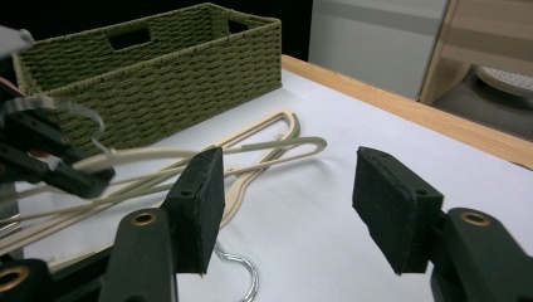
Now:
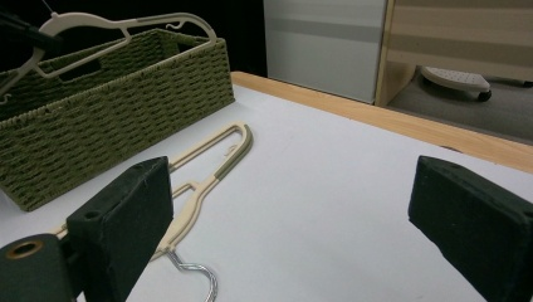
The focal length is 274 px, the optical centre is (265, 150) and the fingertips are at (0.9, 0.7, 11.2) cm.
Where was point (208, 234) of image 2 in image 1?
[250, 225]
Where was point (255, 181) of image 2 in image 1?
[301, 176]
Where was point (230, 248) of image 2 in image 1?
[273, 243]
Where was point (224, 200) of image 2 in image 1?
[268, 192]
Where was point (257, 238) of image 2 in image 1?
[300, 237]
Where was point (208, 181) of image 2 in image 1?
[252, 169]
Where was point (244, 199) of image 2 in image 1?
[289, 193]
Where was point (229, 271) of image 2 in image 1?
[269, 266]
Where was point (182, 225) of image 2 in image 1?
[226, 213]
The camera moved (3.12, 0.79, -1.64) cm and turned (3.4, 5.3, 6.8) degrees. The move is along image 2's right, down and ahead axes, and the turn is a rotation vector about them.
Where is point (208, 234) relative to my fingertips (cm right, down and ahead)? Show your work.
Same point in image 1: (250, 225)
Lens distortion: small
With the camera's turn undone = (250, 225) rotated by (-3.4, -5.3, -6.8) degrees = (234, 246)
Disparity in x = 234 - 208 = 26 px
Pixels from centre = 234 - 265 = -31 px
Depth = (focal length * move right - pixels from centre * move ahead) / disparity = (274 * 3.12 - (-31) * (-1.64)) / 26 = (854.88 - 50.84) / 26 = 804.04 / 26 = 30.9 cm
Right of the camera: about -6.6 cm
Down from the camera: about 9.5 cm
From the fingertips = (right, down, depth) - fingertips = (-6.6, 9.5, 30.9) - (0.9, 0.7, 11.2) = (-7.5, 8.8, 19.7) cm
Is that point where the fingertips would close? no
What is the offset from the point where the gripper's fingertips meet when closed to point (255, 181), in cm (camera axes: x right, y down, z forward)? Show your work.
Same point in image 1: (301, 176)
Lens distortion: small
With the camera's turn undone = (301, 176) rotated by (-3.4, -5.3, -6.8) degrees = (279, 189)
Disparity in x = 279 - 255 = 24 px
Pixels from centre = 279 - 265 = 14 px
Depth = (focal length * move right - pixels from centre * move ahead) / disparity = (274 * 3.12 - 14 * (-1.64)) / 24 = (854.88 - (-22.96)) / 24 = 877.84 / 24 = 36.6 cm
Right of the camera = (x - centre x) * depth / focal length = (255 - 265) * 36.6 / 274 = -1.3 cm
Down from the camera = (y - centre y) * depth / focal length = (181 - 150) * 36.6 / 274 = 4.1 cm
From the fingertips = (right, down, depth) - fingertips = (-1.3, 4.1, 36.6) - (0.9, 0.7, 11.2) = (-2.2, 3.4, 25.4) cm
Is that point where the fingertips would close? no
